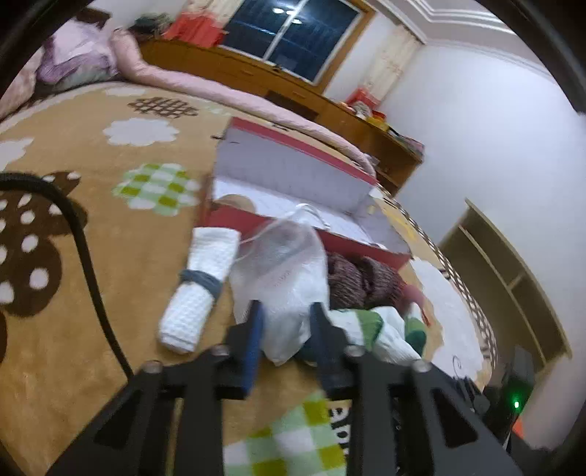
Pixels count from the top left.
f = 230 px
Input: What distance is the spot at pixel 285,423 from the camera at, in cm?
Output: About 11.4 cm.
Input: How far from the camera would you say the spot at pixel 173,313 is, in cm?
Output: Estimated at 11.4 cm.
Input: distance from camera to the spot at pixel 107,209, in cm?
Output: Maybe 16.7 cm.
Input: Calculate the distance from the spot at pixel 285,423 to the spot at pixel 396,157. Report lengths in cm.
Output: Close to 239.6 cm.
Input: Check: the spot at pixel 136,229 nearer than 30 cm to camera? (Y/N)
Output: Y.
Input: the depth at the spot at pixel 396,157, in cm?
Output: It's 193.2 cm away.
